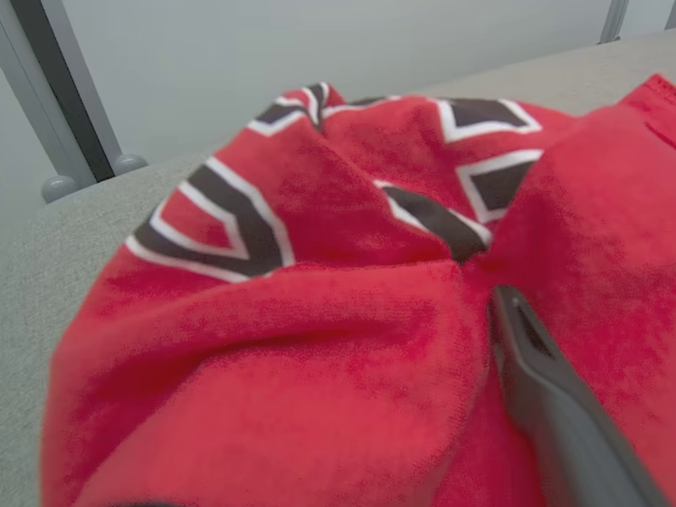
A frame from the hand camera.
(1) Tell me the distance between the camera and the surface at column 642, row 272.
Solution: Roughly 7.8 centimeters
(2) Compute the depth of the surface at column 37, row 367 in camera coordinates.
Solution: Roughly 20.8 centimeters
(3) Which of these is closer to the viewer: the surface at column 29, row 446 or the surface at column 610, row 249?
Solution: The surface at column 610, row 249
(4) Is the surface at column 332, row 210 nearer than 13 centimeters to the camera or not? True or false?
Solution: True
